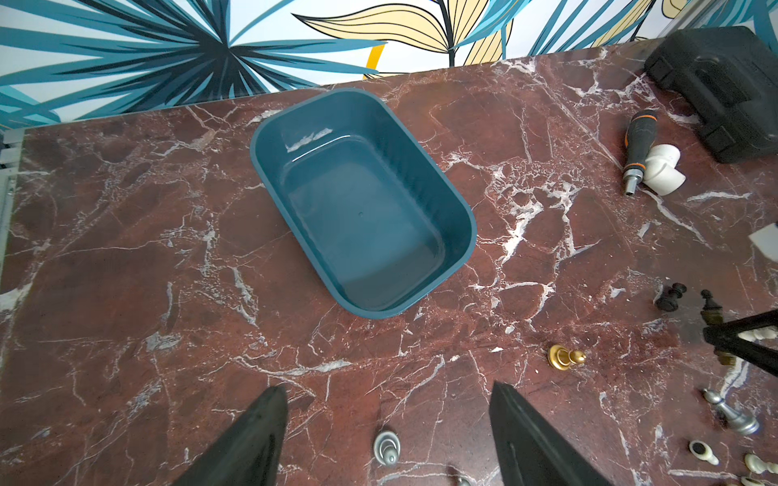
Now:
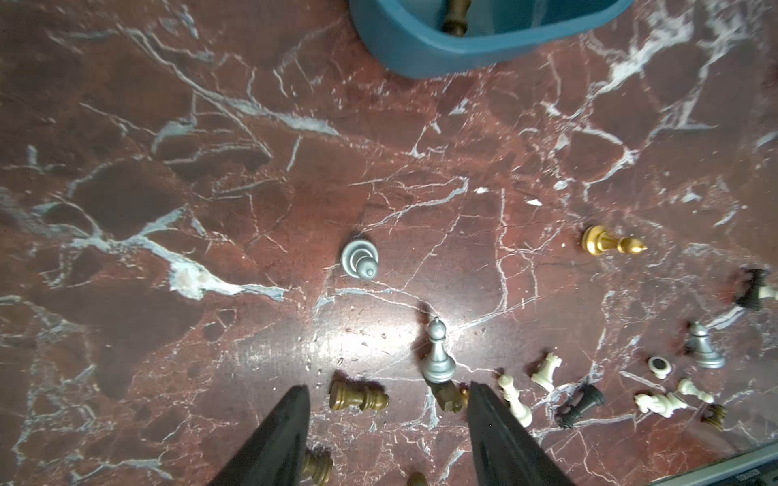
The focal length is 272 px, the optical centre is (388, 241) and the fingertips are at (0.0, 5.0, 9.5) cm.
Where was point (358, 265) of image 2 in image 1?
[384, 455]
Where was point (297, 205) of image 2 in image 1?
[336, 422]
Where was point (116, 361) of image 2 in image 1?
out of view
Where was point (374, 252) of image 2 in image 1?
[394, 438]
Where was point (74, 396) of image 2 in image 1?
out of view
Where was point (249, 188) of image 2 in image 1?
[305, 423]
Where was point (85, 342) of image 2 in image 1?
out of view
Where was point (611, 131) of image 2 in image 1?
[525, 279]
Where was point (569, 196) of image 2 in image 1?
[520, 333]
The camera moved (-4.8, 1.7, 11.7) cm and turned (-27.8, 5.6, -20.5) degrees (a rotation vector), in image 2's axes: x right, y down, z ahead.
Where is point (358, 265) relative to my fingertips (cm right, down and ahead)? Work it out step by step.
Match in image 1: (384, 455)
Lens distortion: small, but non-square pixels can throw off triangulation
Depth by eye ≈ 17.9 cm
Right of the camera ≈ -2.0 cm
Down from the camera ≈ 1.4 cm
Offset = (right, down, depth) − fingertips = (-2.0, 1.4, 17.9) − (0.0, 5.0, 9.5) = (-2.0, -3.6, 8.4) cm
Between the fingers? no
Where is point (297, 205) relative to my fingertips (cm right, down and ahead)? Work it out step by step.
Match in image 1: (336, 422)
Lens distortion: small, but non-square pixels can throw off triangulation
Depth by eye ≈ 17.4 cm
Right of the camera = (x − centre x) × depth ÷ focal length = (297 − 388) × 17.4 ÷ 272 = -5.8 cm
Down from the camera = (y − centre y) × depth ÷ focal length = (205 − 241) × 17.4 ÷ 272 = -2.3 cm
Offset = (right, down, depth) − fingertips = (-5.8, -2.3, 17.4) − (0.0, 5.0, 9.5) = (-5.8, -7.3, 7.9) cm
Between the fingers? no
